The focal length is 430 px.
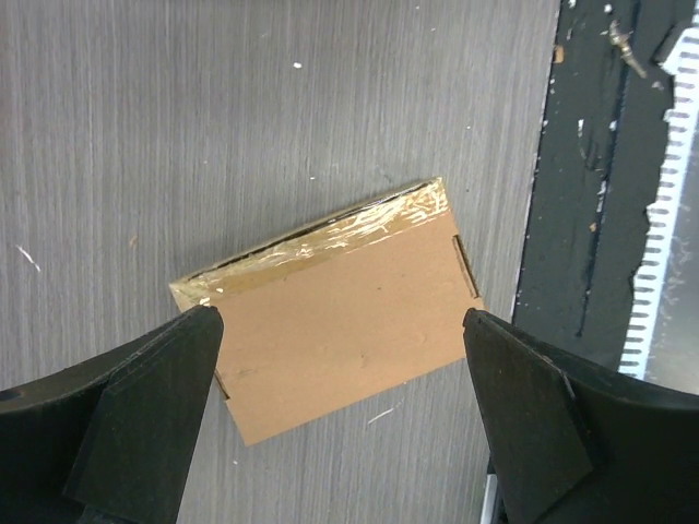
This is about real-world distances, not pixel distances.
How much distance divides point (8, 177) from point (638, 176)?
47.7 centimetres

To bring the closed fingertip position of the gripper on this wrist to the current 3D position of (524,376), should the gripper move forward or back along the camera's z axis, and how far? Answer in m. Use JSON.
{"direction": "back", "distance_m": 0.050}

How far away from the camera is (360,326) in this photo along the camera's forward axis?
0.308 m

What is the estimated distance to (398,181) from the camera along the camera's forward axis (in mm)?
327

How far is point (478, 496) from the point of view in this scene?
377 mm

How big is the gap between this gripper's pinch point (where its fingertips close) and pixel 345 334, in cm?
16.2

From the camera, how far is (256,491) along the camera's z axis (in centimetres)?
35.5

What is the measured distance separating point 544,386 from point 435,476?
32.4 cm

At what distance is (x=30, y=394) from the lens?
0.073 meters

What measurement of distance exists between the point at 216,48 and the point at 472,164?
20.5cm

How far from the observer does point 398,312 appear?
309mm

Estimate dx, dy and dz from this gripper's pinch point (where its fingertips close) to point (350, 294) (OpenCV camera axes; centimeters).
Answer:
(0.3, 0.3, 15.4)

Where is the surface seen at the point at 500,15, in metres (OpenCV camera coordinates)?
(0.112, -0.185, 0.316)

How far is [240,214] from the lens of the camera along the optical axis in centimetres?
31.9

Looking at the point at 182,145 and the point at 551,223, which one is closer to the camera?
the point at 182,145

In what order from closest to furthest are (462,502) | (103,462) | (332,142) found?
(103,462) → (332,142) → (462,502)

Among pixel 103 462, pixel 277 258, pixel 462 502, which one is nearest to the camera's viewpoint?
pixel 103 462

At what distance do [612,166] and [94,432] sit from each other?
0.383 meters

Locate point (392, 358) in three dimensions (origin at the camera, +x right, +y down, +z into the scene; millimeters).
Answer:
(31, 69, 314)

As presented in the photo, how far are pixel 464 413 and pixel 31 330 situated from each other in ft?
1.141

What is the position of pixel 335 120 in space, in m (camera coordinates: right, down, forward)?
(-0.011, -0.106, 0.316)

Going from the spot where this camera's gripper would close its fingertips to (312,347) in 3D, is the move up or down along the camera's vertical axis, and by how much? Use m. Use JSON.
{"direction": "down", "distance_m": 0.041}

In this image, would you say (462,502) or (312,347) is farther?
(462,502)

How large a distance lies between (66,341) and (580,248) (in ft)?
1.347

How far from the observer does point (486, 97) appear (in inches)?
12.75

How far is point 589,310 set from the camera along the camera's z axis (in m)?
0.356

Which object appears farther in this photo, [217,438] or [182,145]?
[217,438]
